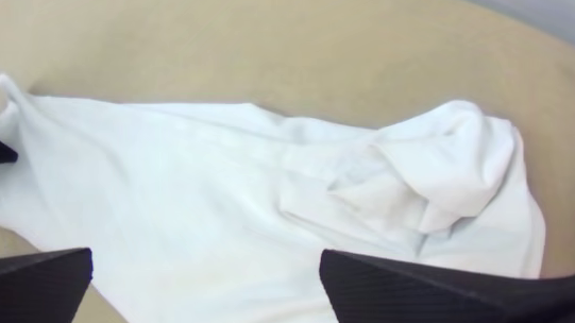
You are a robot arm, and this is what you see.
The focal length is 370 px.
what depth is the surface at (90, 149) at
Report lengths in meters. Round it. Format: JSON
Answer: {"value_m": 0.32}
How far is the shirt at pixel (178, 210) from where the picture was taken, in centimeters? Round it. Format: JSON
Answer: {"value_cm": 28}
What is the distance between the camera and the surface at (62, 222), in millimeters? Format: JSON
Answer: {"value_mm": 303}
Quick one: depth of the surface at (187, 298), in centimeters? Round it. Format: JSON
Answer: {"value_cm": 26}
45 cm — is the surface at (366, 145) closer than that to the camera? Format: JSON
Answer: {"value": true}
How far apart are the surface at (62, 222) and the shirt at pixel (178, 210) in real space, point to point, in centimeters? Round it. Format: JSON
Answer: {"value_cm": 13}
